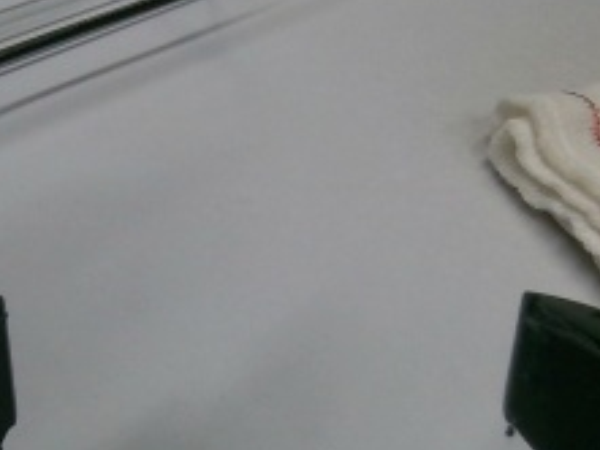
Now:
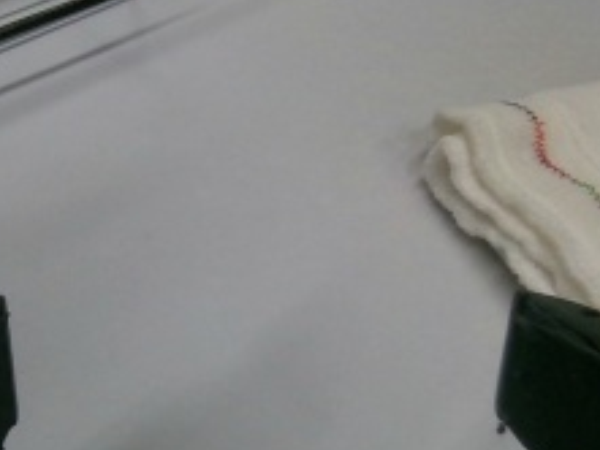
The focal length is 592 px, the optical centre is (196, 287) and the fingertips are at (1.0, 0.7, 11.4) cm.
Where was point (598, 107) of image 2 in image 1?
out of view
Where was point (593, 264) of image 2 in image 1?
out of view
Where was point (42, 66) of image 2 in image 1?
[123, 55]
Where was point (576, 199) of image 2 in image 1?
out of view
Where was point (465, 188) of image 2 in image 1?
[530, 165]
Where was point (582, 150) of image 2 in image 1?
out of view
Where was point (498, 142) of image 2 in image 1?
[560, 125]
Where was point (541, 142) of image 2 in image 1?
[599, 127]
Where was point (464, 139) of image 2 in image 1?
[528, 122]
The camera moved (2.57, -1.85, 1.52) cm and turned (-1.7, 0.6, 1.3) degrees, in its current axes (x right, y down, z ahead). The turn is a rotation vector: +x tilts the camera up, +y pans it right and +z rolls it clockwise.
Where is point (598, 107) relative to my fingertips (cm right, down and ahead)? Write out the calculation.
In image 1: out of view, so can't triangulate
Depth ≈ 19.7 cm
Right of the camera ≈ 13.6 cm
Down from the camera ≈ -6.1 cm
From the fingertips = (right, down, depth) - fingertips = (13.6, -6.1, 19.7) - (1.0, 0.7, 11.4) = (12.6, -6.8, 8.3) cm
If I closed now, would that point be between the fingertips? no
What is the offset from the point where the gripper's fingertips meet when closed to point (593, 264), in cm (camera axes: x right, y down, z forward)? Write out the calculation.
In image 1: out of view, so can't triangulate
Depth ≈ 16.1 cm
Right of the camera = (x - centre x) * depth / focal length = (593 - 196) * 16.1 / 592 = 10.8 cm
Down from the camera = (y - centre y) * depth / focal length = (264 - 287) * 16.1 / 592 = -0.6 cm
From the fingertips = (right, down, depth) - fingertips = (10.8, -0.6, 16.1) - (1.0, 0.7, 11.4) = (9.8, -1.3, 4.7) cm
If I closed now, would that point be between the fingertips? no
